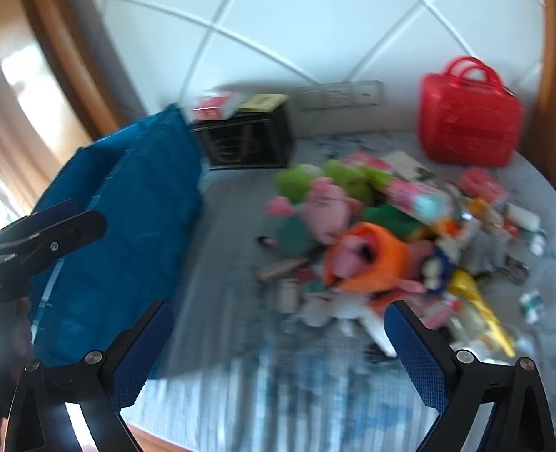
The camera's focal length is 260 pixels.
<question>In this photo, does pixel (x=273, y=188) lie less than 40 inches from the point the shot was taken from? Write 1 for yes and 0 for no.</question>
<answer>1</answer>
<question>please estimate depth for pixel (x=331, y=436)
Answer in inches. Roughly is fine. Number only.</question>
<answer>11</answer>
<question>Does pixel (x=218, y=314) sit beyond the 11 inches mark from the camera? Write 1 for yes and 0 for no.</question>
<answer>1</answer>
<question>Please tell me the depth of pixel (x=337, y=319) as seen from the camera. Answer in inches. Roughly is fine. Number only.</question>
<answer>16</answer>
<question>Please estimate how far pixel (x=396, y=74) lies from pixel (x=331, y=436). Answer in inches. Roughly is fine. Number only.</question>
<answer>31</answer>
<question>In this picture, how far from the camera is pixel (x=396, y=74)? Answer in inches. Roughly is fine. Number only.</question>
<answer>21</answer>
